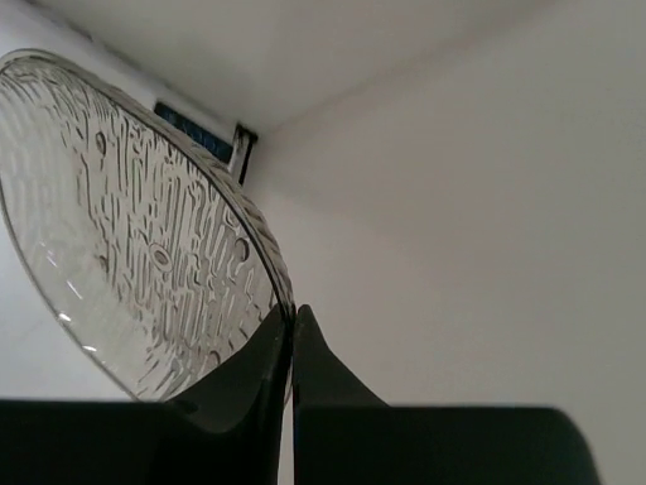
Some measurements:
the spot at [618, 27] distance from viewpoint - 14 inches.
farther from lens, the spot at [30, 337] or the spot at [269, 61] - The spot at [269, 61].
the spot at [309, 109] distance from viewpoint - 23 inches.
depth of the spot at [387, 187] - 18 inches.
